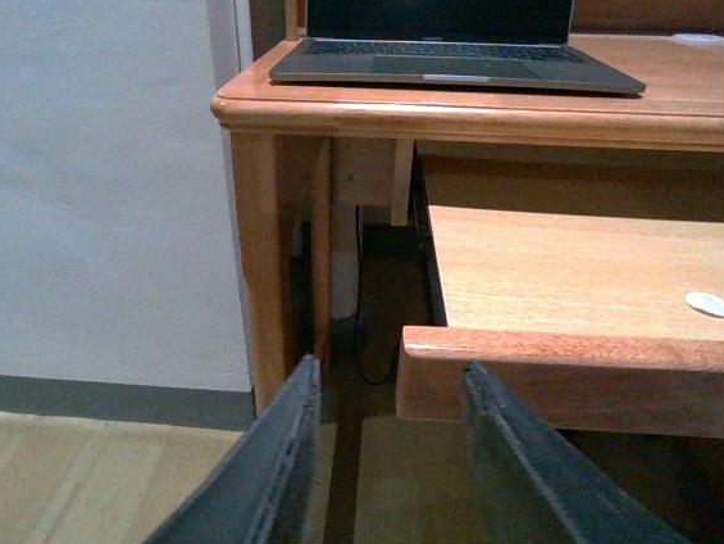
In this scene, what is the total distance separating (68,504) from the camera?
0.861 m

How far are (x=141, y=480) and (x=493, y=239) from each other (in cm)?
83.3

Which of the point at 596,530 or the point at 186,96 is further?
the point at 186,96

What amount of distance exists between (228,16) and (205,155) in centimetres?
18.4

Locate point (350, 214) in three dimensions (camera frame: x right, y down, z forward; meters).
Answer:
(-0.023, -0.111, 1.000)

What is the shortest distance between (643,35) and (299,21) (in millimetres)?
505

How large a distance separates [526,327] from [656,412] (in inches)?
2.81

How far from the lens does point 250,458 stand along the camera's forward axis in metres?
0.070

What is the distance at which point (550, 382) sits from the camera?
24.2cm

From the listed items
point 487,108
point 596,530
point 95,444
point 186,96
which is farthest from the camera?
point 95,444

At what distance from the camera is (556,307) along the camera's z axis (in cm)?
30.0

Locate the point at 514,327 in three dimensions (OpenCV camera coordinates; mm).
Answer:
(83, 30, 281)

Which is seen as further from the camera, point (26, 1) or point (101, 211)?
point (101, 211)

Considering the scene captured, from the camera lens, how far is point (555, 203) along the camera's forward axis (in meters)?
0.423

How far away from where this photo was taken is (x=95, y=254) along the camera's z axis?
80.0cm

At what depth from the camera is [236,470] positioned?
68 mm

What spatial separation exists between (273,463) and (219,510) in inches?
0.40

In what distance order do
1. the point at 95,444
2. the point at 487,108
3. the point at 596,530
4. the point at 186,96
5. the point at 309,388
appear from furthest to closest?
the point at 95,444
the point at 186,96
the point at 487,108
the point at 309,388
the point at 596,530

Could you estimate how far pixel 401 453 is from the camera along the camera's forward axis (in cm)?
98.1

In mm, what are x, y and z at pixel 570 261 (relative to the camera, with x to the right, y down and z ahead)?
(139, -7, 346)

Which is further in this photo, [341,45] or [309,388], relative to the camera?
[341,45]

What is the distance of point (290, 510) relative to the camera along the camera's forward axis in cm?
7.3

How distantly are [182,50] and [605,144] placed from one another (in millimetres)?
518
